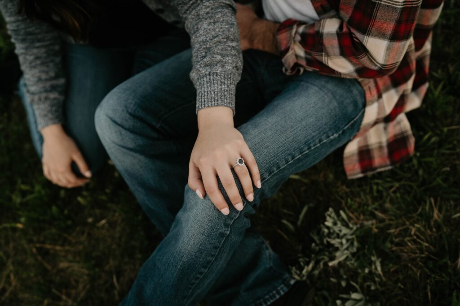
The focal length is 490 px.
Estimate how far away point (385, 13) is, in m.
0.822
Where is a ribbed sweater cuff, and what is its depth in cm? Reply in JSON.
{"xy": [215, 91], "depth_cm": 86.7}
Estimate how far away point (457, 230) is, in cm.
109.8
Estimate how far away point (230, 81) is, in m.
0.876
